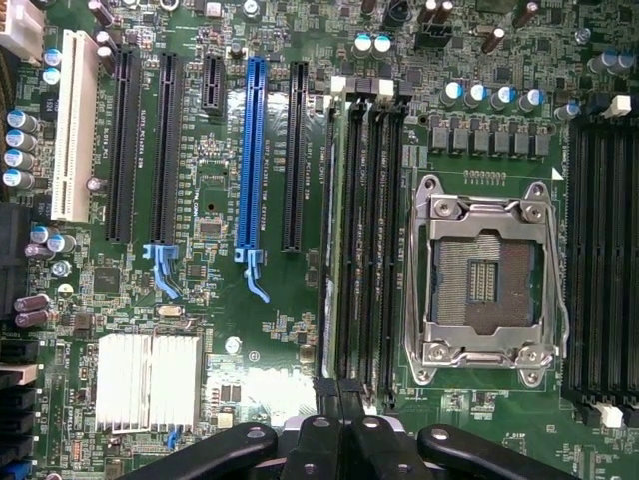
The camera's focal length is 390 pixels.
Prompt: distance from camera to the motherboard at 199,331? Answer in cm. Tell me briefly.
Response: Along the camera's viewing axis, the motherboard at 199,331 is 19.0 centimetres out.

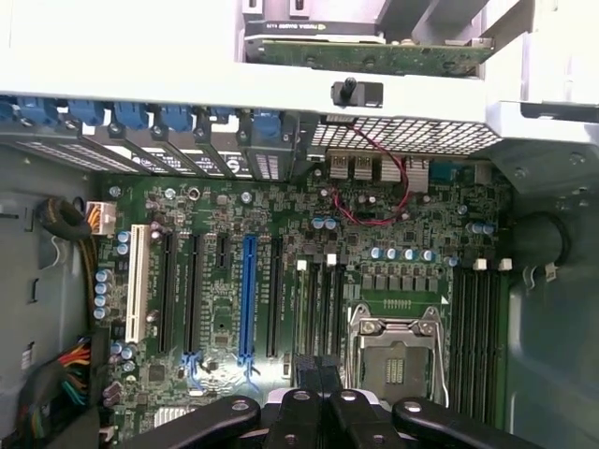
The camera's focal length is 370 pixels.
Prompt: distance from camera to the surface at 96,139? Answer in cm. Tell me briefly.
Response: Along the camera's viewing axis, the surface at 96,139 is 18.5 centimetres out.

